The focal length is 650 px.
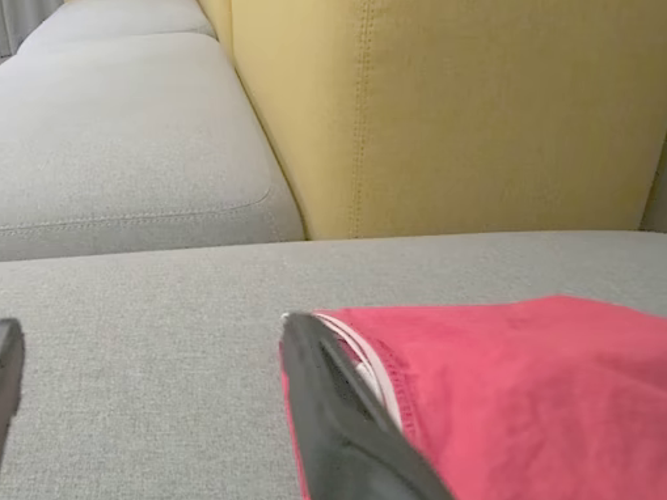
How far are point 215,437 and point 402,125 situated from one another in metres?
0.400

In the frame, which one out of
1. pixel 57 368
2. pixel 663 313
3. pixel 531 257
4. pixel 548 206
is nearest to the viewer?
pixel 57 368

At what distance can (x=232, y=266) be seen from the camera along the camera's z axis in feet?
1.565

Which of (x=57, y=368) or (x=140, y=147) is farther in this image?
(x=140, y=147)

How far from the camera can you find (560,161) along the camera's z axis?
2.222 feet

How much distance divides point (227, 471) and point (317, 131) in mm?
470

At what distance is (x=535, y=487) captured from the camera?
0.887 ft

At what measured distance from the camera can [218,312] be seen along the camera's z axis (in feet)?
1.336

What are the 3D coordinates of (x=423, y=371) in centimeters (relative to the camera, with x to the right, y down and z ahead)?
(4.0, 5.7, 32.1)

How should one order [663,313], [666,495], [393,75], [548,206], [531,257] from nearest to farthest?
[666,495], [663,313], [531,257], [393,75], [548,206]

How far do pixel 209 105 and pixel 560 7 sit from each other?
505mm

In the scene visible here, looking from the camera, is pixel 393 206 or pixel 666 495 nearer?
pixel 666 495

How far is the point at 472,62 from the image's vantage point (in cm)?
61.5

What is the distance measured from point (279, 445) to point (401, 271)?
201 millimetres

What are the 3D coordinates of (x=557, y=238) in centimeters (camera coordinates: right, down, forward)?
(16.5, -0.7, 56.5)

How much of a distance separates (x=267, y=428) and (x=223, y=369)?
50 mm

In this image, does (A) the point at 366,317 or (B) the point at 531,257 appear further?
(B) the point at 531,257

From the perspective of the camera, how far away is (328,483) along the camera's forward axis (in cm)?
8.7

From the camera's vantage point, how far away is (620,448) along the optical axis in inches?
11.44

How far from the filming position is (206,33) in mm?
1706

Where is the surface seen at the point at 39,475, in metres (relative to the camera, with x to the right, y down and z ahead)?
(-0.134, 0.106, 0.274)

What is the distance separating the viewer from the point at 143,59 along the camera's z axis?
4.154 ft

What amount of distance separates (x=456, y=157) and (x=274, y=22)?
1.329ft
